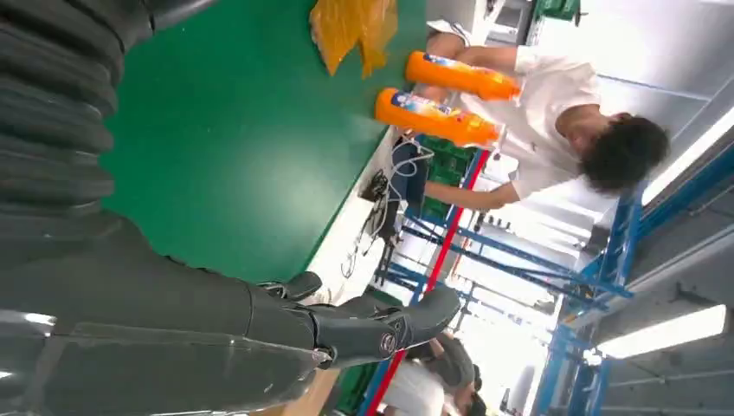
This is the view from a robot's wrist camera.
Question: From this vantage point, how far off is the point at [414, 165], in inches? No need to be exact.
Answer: Approx. 45 in

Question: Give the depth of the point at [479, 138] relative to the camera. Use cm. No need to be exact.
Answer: Approx. 78 cm

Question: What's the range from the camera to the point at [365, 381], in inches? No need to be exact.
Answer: Approx. 88 in

